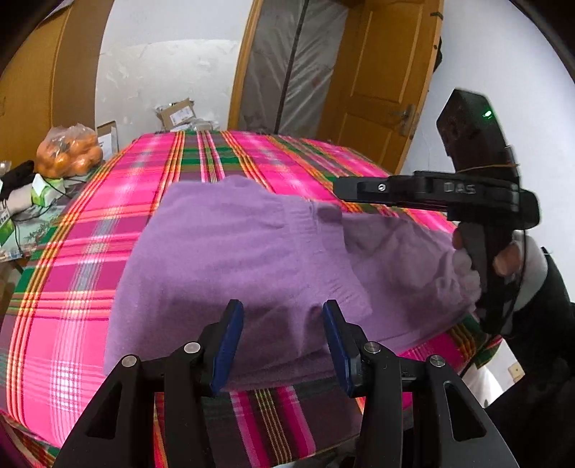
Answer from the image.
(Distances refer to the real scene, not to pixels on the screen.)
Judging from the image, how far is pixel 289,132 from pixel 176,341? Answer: about 194.7 cm
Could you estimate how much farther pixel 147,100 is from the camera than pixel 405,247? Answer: about 70.3 cm
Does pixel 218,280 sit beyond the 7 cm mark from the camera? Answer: yes
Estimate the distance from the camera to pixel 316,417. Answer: about 10.5 cm
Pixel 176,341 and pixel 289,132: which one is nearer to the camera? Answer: pixel 176,341
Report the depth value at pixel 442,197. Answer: about 11.0 cm
